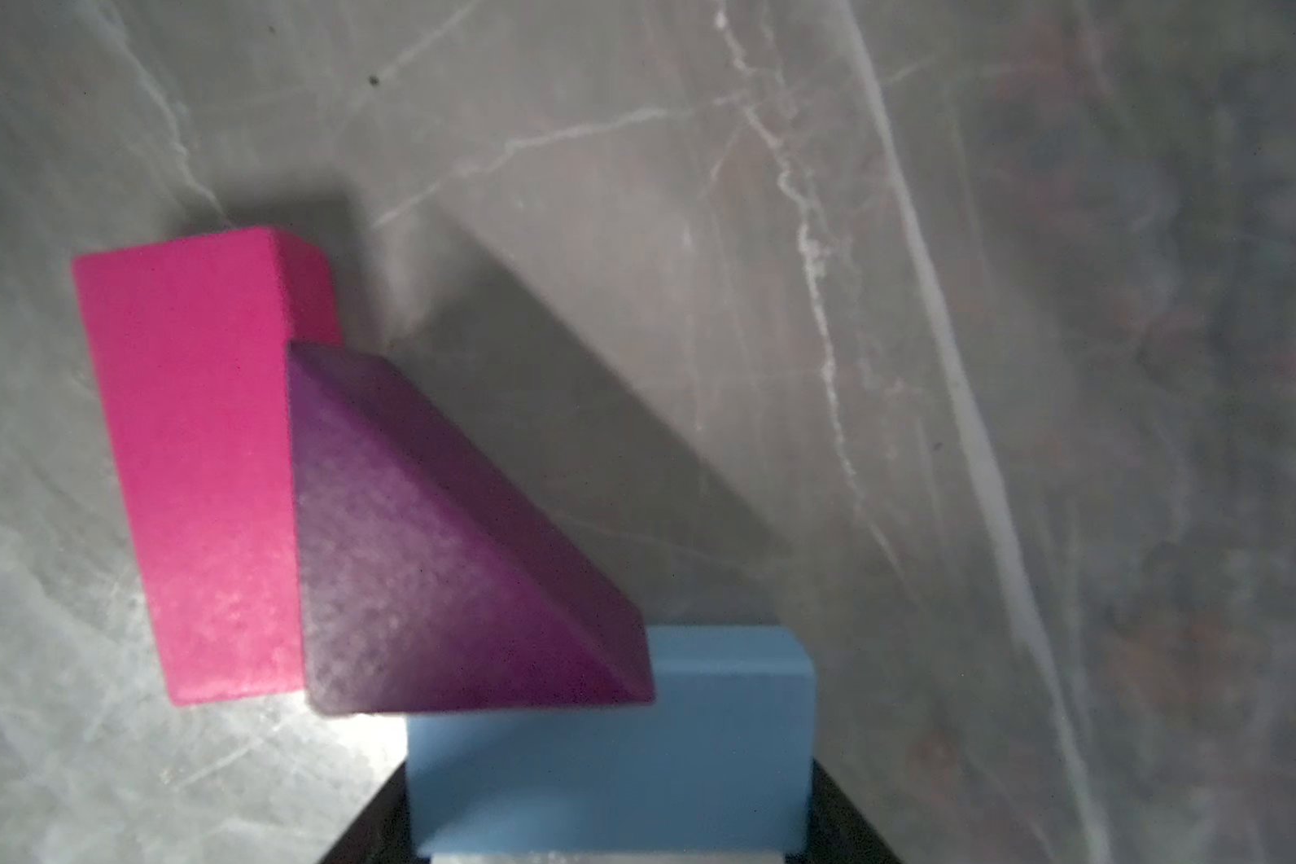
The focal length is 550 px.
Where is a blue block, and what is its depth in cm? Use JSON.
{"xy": [689, 770], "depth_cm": 7.9}
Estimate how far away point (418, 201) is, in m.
0.085
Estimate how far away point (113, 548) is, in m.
0.091
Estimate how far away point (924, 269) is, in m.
0.086
